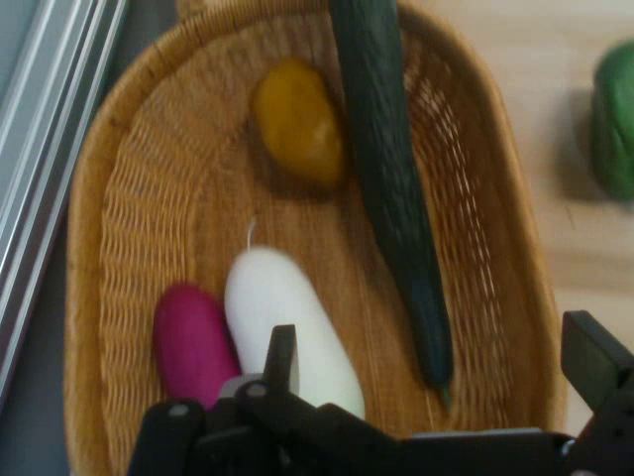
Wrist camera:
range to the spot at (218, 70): 42.0 cm
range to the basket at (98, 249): 37.1 cm
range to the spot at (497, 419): 33.2 cm
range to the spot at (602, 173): 36.4 cm
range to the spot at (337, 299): 38.1 cm
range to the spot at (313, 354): 32.4 cm
